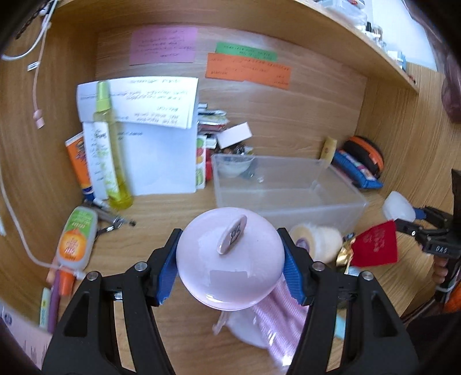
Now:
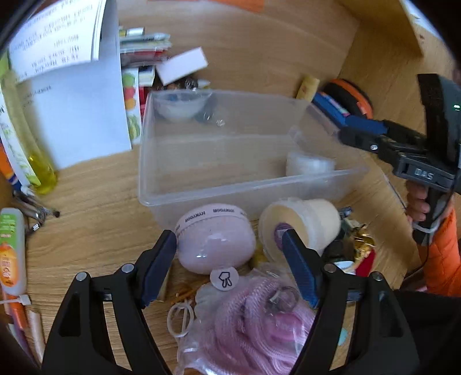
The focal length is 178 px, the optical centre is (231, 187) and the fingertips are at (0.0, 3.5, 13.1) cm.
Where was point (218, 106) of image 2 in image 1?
[259, 167]
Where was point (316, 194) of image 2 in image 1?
[327, 222]
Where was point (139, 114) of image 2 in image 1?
[204, 168]
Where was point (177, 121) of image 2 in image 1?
[229, 176]
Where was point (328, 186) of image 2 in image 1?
[336, 216]
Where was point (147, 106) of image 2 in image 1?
[213, 163]
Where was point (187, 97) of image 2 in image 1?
[237, 159]
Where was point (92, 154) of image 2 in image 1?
[163, 190]
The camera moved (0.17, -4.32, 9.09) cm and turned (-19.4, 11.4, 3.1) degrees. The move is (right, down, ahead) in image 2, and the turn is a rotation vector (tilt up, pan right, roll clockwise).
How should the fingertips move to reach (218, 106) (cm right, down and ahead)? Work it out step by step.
Same point in image 1: (259, 167)
Lens distortion: small
With the camera's turn undone = (259, 167) rotated by (19.4, -11.4, -3.1) degrees = (221, 101)
Shift in y = 101 - 106 = -5 px, too small to triangulate
Depth ≈ 23.9 cm
Right of the camera ≈ -1.8 cm
Down from the camera ≈ -11.6 cm
From the fingertips = (right, down, depth) - fingertips = (-1.8, -11.6, 23.9) - (0.0, 3.5, 13.1) = (-1.8, -15.1, 10.8) cm
Would the fingertips close on that exact spot? no
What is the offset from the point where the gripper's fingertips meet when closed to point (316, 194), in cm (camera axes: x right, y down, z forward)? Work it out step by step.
Same point in image 1: (327, 222)
Lens distortion: too large to triangulate
Depth ≈ 19.2 cm
Right of the camera ≈ 10.1 cm
Down from the camera ≈ 0.9 cm
From the fingertips = (right, down, depth) - fingertips = (10.1, 0.9, 19.2) - (0.0, 3.5, 13.1) = (10.1, -2.6, 6.1) cm
Would the fingertips close on that exact spot? no
